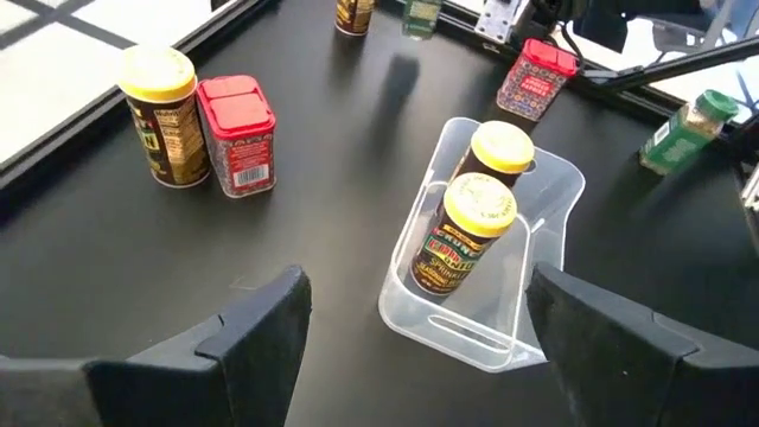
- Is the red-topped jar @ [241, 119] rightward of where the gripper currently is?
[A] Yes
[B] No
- [B] No
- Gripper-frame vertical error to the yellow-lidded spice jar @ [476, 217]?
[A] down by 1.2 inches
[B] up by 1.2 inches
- [A] down by 1.2 inches
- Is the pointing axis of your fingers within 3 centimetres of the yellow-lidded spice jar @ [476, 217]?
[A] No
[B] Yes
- [A] No
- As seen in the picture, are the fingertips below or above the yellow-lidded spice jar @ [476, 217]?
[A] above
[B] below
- [B] below
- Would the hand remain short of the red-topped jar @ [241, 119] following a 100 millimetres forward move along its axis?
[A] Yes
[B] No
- [A] Yes
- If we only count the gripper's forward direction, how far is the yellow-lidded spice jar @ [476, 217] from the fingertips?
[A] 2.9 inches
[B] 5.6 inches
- [B] 5.6 inches
